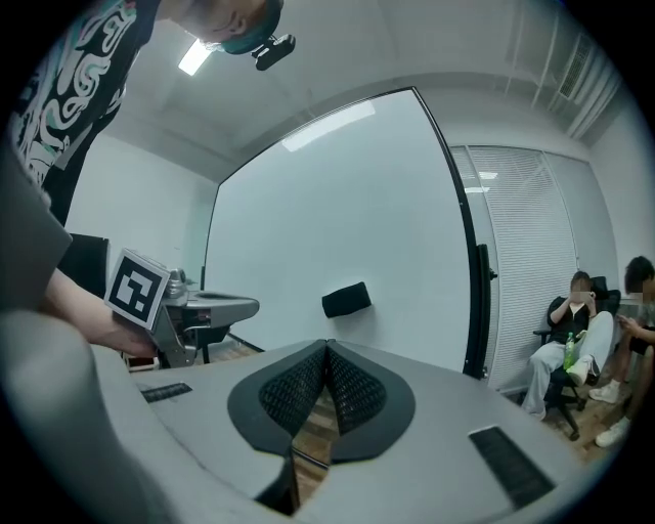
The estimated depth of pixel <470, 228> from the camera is 0.236 m.
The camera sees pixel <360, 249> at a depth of 0.343 m.
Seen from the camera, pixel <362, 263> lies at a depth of 0.336 m.
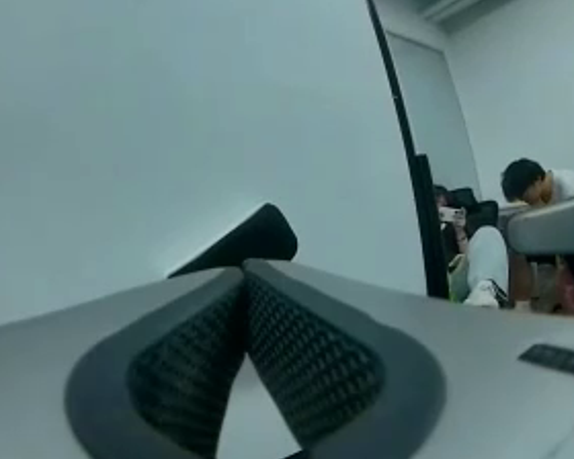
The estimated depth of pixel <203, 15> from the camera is 0.256 m.
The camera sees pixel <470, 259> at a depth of 1.421 m.
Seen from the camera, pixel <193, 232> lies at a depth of 0.262 m.
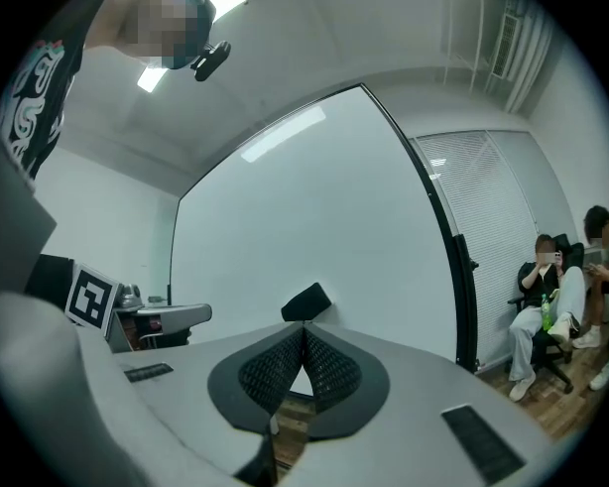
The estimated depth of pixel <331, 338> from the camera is 0.078 m.
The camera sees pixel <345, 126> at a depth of 0.345 m.
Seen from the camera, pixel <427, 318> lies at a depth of 0.197 m.
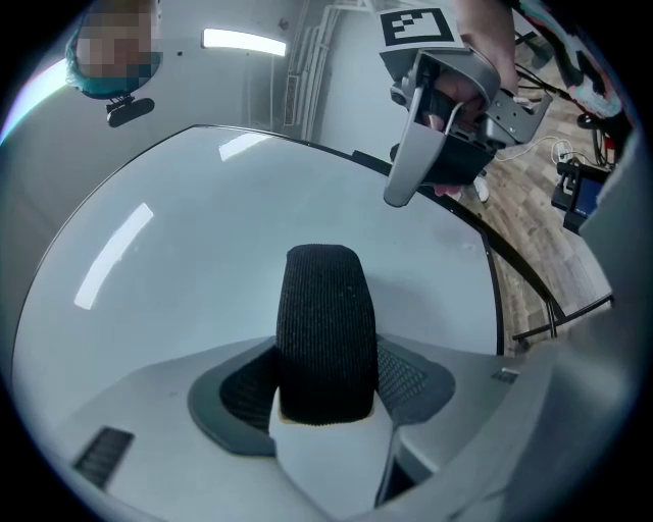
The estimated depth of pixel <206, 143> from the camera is 0.240 m.
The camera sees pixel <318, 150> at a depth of 0.265 m.
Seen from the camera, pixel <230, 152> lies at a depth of 0.220 m.
